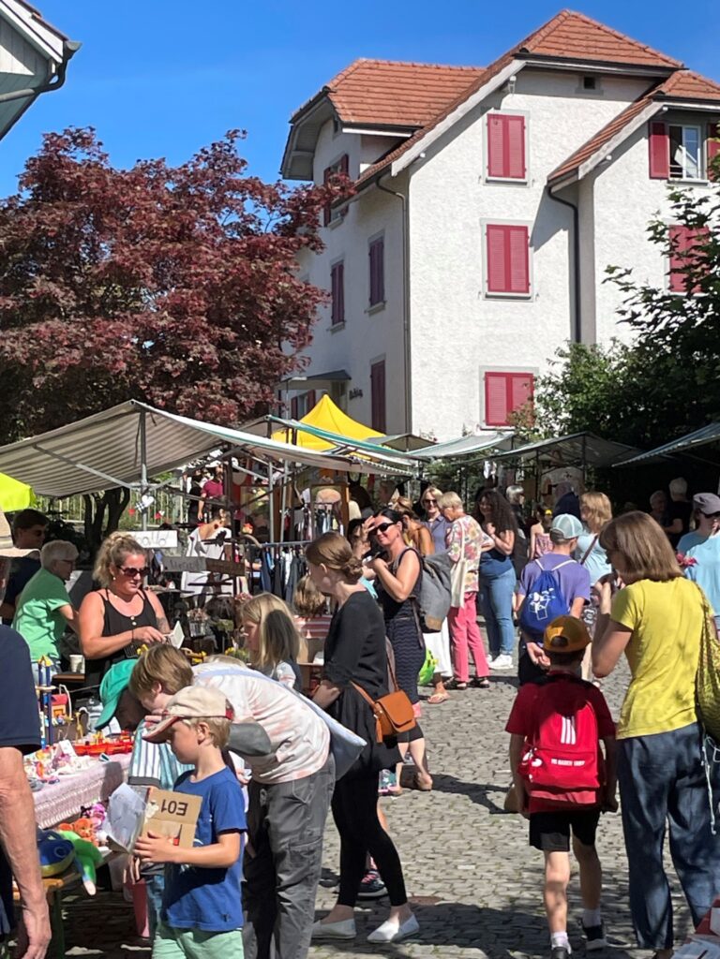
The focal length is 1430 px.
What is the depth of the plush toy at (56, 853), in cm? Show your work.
Edges: (50, 829), (50, 877)
True size ≈ 18.9 cm
Apparent size = 877 − 829 = 48 px
Distance = focal length × true size / apparent size = 1430 × 18.9 / 48 = 563.1 cm
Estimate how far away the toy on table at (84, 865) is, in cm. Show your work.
Edges: (60, 829), (93, 896)
True size ≈ 29.9 cm
Apparent size = √((93 − 60)² + (896 − 829)²) = 75 px
Distance = focal length × true size / apparent size = 1430 × 29.9 / 75 = 570.1 cm
